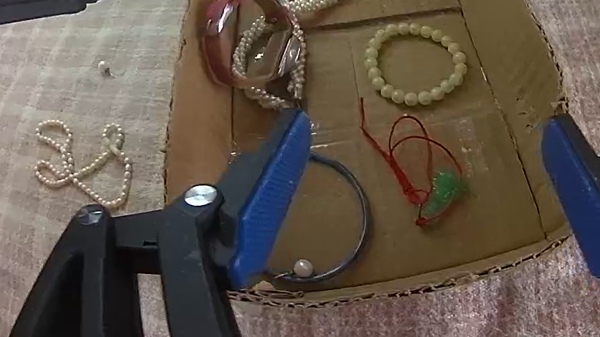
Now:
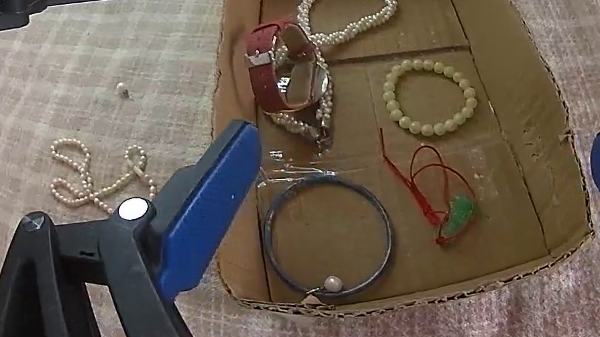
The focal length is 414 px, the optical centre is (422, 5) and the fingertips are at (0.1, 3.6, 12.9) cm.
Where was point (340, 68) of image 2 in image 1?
[321, 34]
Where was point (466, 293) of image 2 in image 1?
[450, 282]
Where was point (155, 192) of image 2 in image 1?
[134, 171]
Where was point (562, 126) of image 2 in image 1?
[555, 92]
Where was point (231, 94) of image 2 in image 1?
[198, 66]
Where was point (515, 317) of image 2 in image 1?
[506, 309]
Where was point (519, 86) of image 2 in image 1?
[511, 50]
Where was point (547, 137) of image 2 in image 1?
[540, 106]
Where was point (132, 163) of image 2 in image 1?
[109, 141]
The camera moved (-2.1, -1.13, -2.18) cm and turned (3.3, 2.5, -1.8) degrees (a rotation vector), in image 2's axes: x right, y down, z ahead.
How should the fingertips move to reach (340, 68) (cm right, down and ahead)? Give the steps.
Same point in image 1: (321, 34)
Lens distortion: small
With the camera's turn undone = (321, 34) rotated by (-3.3, -2.5, 1.8) degrees = (300, 55)
Disparity in x = 300 - 340 = -40 px
Pixels from centre = 300 - 422 = -122 px
Depth = (focal length * move right - pixels from centre * move ahead) / disparity = (414 * (-2.1) - (-122) * (-2.18)) / (-40) = (-869.4 - 265.96) / (-40) = -1135.36 / (-40) = 28.4 cm
Right of the camera = (x - centre x) * depth / focal length = (340 - 422) * 28.4 / 414 = -5.6 cm
Down from the camera = (y - centre y) * depth / focal length = (68 - 5) * 28.4 / 414 = 4.3 cm
Offset = (right, down, depth) - fingertips = (-5.6, 4.3, 28.4) - (0.1, 3.6, 12.9) = (-5.7, 0.7, 15.5) cm
Between the fingers? no
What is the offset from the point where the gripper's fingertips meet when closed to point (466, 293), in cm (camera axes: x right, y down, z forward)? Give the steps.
Same point in image 1: (450, 282)
Lens distortion: too large to triangulate
Depth: about 13.1 cm
Right of the camera: about 1.7 cm
Down from the camera: about 11.2 cm
Offset = (right, down, depth) - fingertips = (1.7, 11.2, 13.1) - (0.1, 3.6, 12.9) = (1.6, 7.6, 0.2) cm
Between the fingers? no
